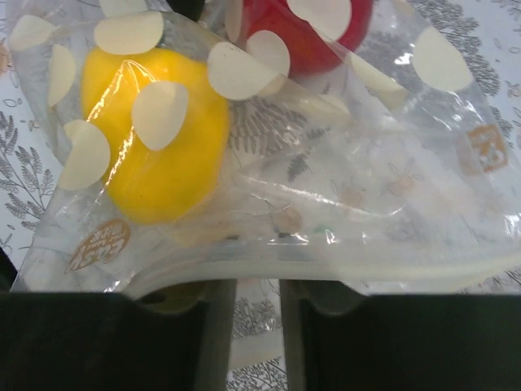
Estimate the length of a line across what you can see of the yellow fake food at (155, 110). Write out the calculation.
True size ≈ 7.3 cm
Endpoints: (155, 48), (155, 222)
Size in the image = 222 - 48 = 174 px
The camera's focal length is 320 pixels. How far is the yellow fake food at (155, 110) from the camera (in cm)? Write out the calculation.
Depth = focal length · true size / size in the image = 320 · 7.3 / 174 = 13.4 cm
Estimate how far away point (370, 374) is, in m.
0.037
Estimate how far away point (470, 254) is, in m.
0.198
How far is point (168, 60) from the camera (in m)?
0.124
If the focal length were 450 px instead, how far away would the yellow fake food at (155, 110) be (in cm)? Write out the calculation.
Depth = focal length · true size / size in the image = 450 · 7.3 / 174 = 18.9 cm
